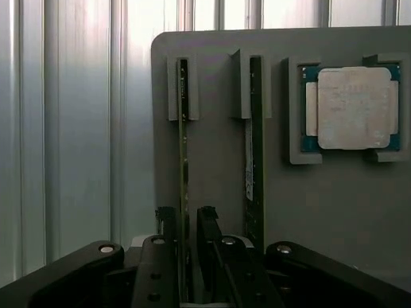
What gripper opening do I need for the processor chip at [353, 107] in centimeters?
4.3 centimeters

How far from the camera would you say the ram at [183, 132] is in centimeters?
16.3 centimeters

Tell me how far into the scene the processor chip at [353, 107] sits, measured from the camera. Report lengths in centimeters.
16.2 centimeters

At what distance from the camera does the grey holder at [214, 164] appear in centimeters?
17.7 centimeters

